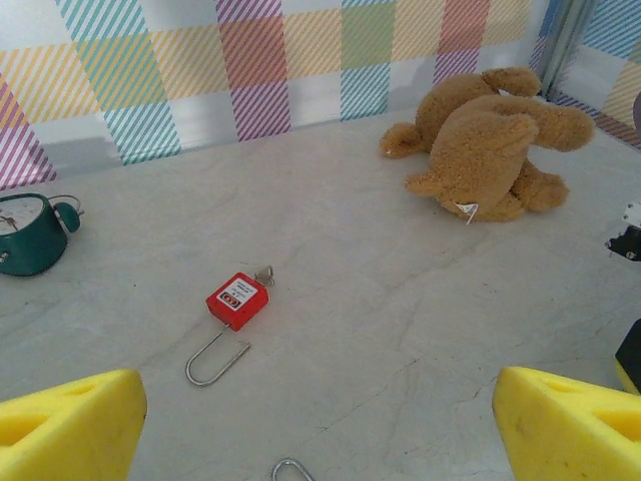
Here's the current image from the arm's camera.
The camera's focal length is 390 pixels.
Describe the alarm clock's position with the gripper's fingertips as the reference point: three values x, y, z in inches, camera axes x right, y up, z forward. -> [-11.4, 1.7, 12.0]
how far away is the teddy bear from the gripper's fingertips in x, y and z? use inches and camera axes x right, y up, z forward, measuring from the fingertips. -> [6.6, 5.9, 12.4]
